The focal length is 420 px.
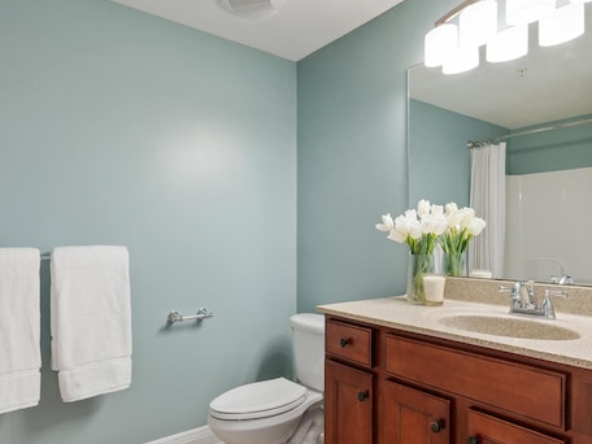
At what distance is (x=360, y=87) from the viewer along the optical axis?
2295mm

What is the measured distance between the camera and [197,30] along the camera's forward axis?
2.42 meters

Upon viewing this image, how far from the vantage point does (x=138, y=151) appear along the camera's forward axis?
7.32 feet

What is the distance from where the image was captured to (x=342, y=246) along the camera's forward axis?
7.80ft

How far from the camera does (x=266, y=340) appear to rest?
8.52 ft

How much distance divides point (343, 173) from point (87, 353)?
1.55 m

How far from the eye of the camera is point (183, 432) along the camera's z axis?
2.28 metres

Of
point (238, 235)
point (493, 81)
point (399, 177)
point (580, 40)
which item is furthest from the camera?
point (238, 235)

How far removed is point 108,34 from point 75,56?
0.66 ft

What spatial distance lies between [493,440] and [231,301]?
1.70 meters

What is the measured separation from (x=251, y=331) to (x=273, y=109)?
54.5 inches

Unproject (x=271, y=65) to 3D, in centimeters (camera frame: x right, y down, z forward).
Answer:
(-14, -98, 269)

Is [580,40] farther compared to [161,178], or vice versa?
[161,178]

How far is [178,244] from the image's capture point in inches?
91.5

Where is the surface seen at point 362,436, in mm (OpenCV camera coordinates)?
(237, 756, 1421)

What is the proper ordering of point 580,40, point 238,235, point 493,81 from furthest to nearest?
point 238,235
point 493,81
point 580,40

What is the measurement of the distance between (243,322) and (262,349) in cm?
23

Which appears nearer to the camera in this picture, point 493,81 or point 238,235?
point 493,81

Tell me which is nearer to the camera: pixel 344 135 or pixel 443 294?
pixel 443 294

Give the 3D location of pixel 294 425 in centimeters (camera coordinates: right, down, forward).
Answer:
(-1, 95, 192)

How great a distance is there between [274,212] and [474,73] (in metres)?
1.39

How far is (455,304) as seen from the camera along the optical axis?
5.50 ft

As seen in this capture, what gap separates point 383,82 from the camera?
2.16m
